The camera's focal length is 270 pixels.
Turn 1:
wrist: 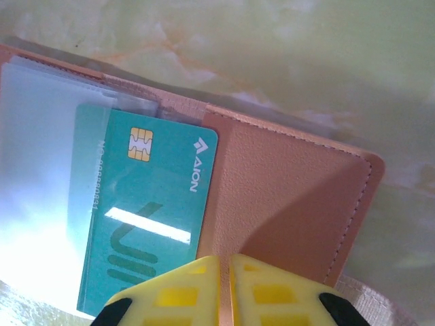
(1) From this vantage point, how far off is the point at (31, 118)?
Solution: 10.7 cm.
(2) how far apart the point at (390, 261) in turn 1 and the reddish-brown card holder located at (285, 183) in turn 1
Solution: 4.2 cm.
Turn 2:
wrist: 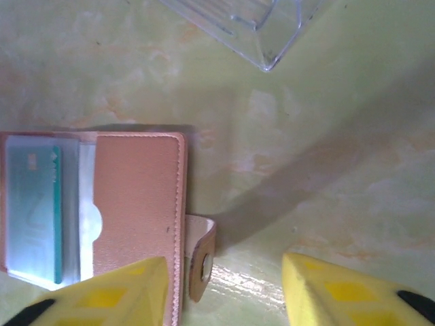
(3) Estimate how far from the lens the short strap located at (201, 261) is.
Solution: 12.0 cm.
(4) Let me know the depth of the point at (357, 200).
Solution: 10.5 cm.
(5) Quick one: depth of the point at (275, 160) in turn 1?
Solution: 8.9 cm.
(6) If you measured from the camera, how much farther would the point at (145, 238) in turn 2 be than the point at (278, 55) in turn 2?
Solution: 2.3 cm.
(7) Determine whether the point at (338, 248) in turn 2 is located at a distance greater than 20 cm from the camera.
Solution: No.
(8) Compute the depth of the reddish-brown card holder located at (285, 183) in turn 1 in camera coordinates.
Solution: 8.8 cm.
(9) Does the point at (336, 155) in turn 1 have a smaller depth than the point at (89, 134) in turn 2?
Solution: Yes.
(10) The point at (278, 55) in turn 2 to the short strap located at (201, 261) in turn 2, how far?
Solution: 9.8 cm.
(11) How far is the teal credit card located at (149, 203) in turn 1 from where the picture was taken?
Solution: 10.0 cm.
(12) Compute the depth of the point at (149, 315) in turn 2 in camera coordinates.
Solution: 7.0 cm.
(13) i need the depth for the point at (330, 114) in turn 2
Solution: 10.8 cm.
